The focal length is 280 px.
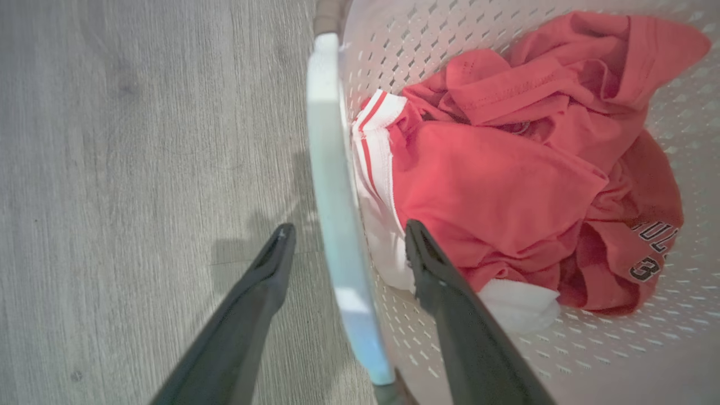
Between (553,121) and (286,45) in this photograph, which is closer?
(553,121)

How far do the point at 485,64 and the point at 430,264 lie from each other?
0.170 m

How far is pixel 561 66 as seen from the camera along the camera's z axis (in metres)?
0.178

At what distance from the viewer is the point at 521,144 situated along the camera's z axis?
0.617 ft

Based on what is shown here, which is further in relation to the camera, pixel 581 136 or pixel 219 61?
pixel 219 61

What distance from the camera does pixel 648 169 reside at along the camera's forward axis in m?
0.219

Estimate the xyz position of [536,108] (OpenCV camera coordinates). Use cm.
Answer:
(11.9, -5.7, 18.3)

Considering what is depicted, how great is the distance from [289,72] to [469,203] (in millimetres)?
189

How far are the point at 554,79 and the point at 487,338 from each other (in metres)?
0.186

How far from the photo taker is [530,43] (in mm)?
188

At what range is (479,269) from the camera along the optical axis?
0.627 feet

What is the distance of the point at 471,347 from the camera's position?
6.4cm

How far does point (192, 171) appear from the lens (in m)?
0.235

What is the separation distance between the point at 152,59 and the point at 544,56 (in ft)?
1.033

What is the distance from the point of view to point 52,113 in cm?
22.9

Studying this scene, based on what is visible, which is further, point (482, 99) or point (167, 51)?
point (167, 51)

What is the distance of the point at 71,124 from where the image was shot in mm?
230

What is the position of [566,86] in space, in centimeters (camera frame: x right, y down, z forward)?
(13.5, -7.0, 17.5)

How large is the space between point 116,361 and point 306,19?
1.127 ft

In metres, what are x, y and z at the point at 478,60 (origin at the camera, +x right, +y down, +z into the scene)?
(0.084, -0.094, 0.192)

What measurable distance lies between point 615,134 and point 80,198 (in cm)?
42.7
